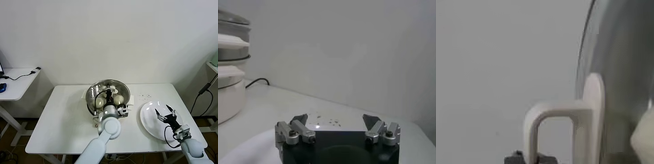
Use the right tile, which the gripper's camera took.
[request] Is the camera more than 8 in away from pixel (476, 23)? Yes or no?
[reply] yes
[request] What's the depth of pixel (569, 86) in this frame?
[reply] about 20.6 in
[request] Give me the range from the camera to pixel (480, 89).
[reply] about 19.9 in
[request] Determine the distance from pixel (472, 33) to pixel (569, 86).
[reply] about 7.3 in
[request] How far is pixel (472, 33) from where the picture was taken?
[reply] about 19.4 in
